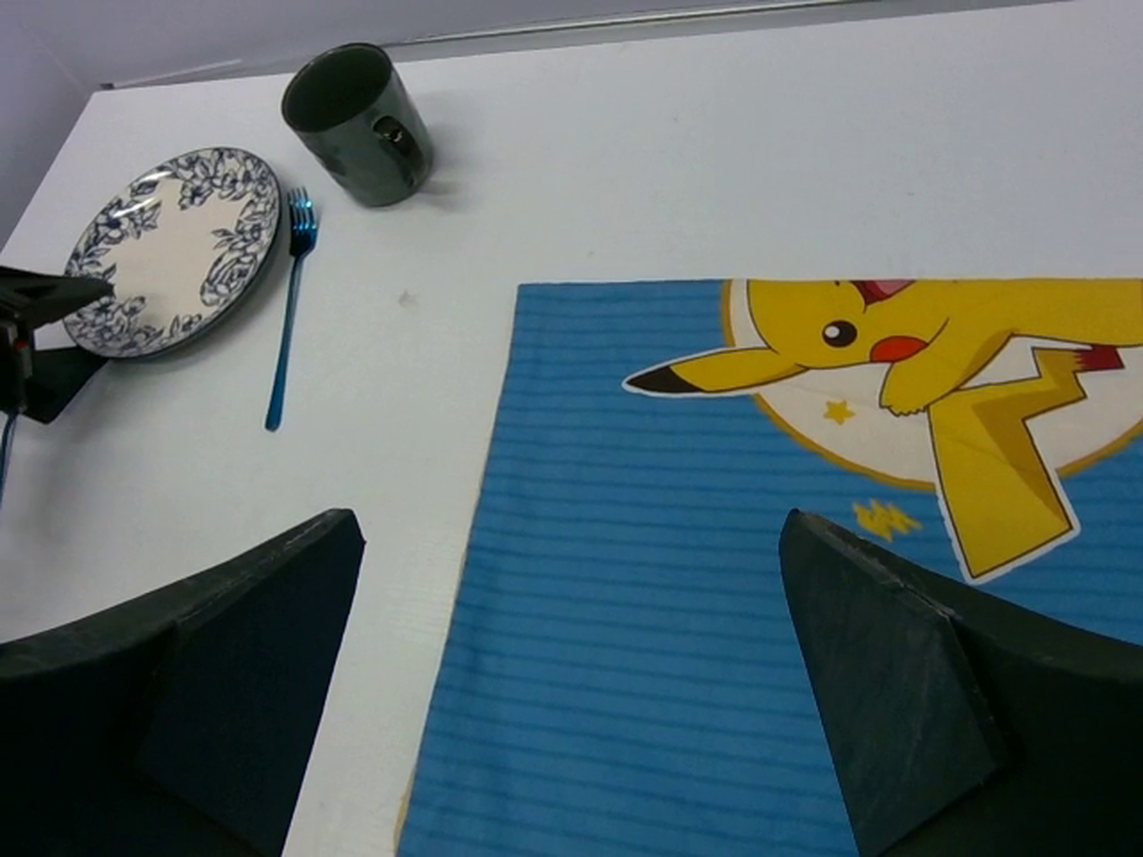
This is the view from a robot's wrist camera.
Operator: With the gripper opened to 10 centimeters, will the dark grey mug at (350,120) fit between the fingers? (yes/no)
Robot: yes
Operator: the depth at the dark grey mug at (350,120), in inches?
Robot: 19.2 inches
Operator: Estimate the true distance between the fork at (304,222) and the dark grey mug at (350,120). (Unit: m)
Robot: 0.123 meters
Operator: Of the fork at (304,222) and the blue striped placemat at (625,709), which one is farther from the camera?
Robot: the fork
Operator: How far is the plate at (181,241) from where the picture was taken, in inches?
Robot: 24.0 inches
